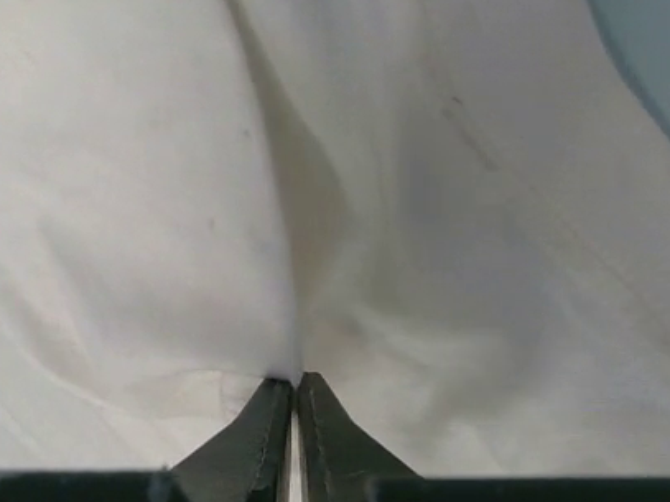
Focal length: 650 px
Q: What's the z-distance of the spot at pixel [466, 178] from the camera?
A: Around 11.7 cm.
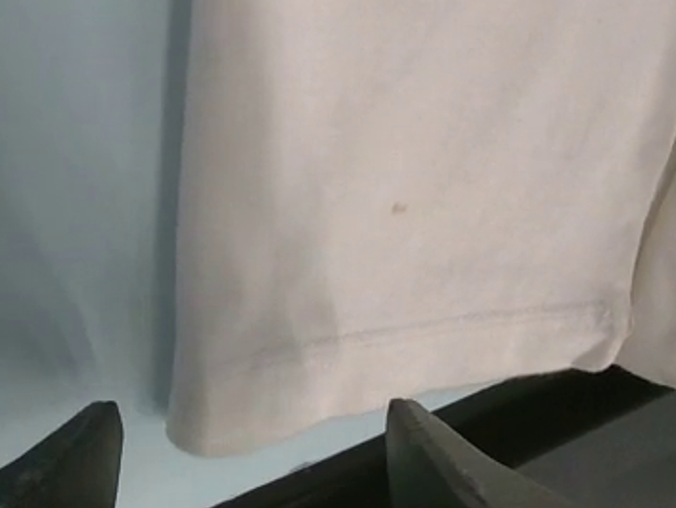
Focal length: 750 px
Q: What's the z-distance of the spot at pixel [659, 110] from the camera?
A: Around 20.1 cm.
